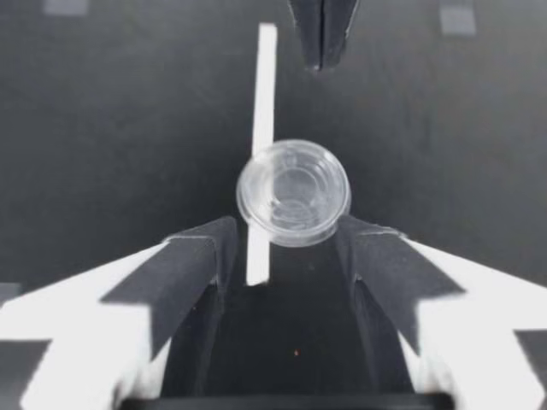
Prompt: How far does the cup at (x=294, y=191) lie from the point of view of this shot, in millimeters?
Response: Roughly 224 mm.

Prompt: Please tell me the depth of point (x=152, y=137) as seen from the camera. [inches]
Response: I'd say 10.2 in.

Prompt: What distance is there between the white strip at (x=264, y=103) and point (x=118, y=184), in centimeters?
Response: Close to 8.0 cm.

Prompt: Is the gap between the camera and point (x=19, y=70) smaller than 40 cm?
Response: yes

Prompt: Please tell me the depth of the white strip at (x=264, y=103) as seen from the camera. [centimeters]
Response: The depth is 27.0 cm.

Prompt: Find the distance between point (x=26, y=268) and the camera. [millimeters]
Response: Maybe 230 mm.

